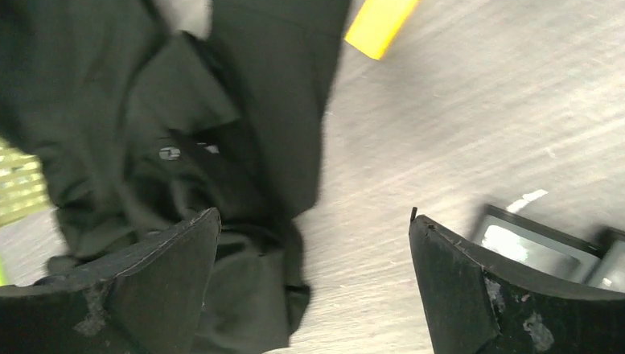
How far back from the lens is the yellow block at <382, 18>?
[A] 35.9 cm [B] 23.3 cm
[B] 23.3 cm
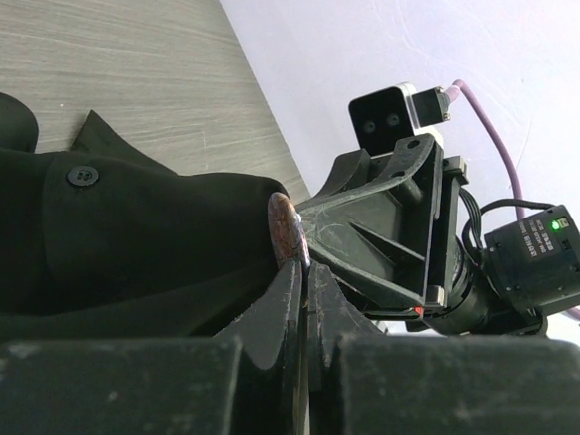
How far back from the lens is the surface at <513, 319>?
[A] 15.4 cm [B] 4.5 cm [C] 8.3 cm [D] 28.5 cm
[D] 28.5 cm
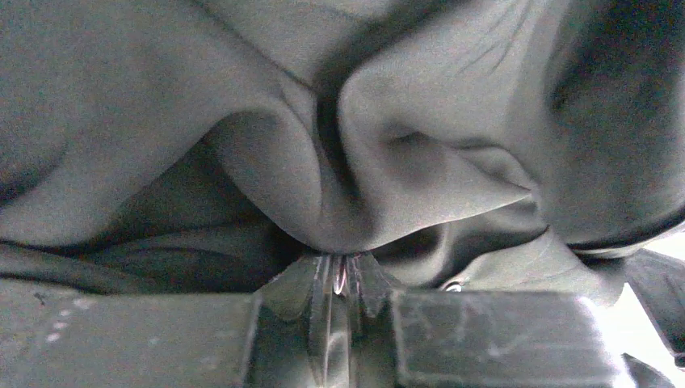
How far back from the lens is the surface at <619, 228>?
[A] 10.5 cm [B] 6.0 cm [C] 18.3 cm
[C] 18.3 cm
